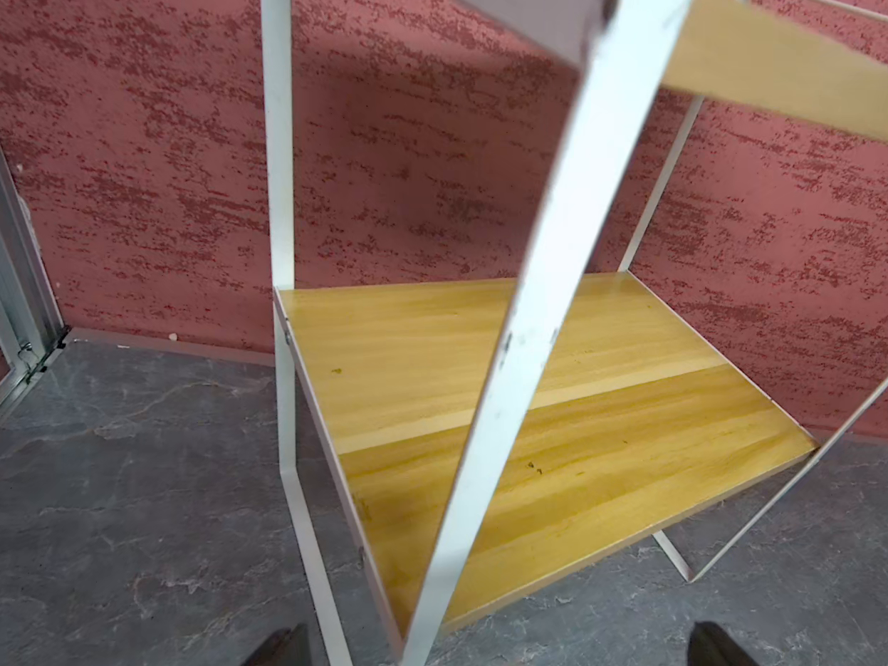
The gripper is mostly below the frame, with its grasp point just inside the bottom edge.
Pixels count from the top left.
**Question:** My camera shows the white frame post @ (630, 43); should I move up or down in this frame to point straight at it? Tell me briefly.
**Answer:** Nudge it up.

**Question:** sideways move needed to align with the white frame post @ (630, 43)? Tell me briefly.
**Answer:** 1.9 centimeters right, approximately.

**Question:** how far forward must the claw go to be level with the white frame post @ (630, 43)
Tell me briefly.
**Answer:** The white frame post @ (630, 43): 1.9 centimeters.

